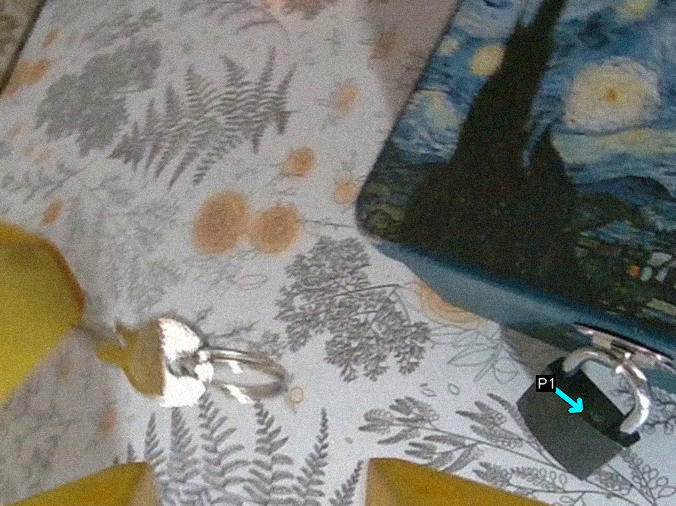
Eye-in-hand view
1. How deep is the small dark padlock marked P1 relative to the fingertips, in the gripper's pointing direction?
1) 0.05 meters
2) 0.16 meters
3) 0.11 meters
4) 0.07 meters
4)
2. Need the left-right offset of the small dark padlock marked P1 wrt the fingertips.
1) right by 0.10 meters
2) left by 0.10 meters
1)
